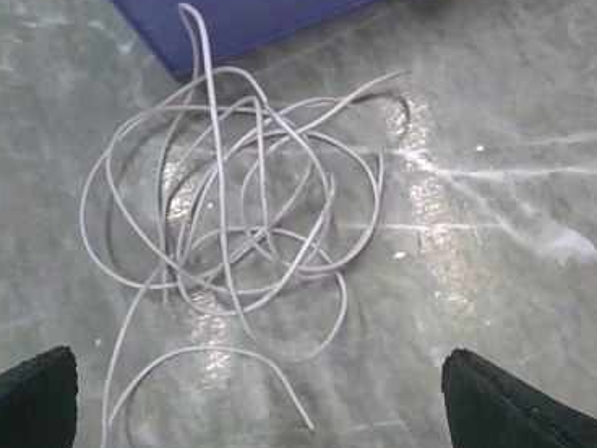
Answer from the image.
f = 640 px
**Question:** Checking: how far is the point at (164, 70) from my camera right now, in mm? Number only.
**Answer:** 273

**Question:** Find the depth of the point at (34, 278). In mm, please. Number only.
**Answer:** 261

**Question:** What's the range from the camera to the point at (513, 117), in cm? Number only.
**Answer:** 24.4

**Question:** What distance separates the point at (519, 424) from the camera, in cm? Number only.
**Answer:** 10.0

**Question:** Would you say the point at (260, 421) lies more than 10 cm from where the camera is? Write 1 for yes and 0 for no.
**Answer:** 1

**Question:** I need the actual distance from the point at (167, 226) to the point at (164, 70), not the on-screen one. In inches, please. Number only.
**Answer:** 2.7

